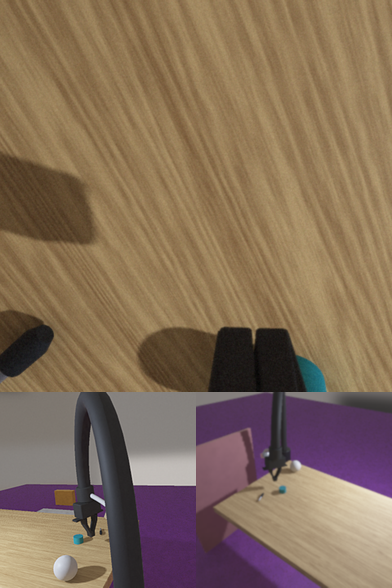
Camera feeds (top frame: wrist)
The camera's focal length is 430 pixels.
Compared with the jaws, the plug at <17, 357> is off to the left.
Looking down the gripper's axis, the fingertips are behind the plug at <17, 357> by 3 centimeters.
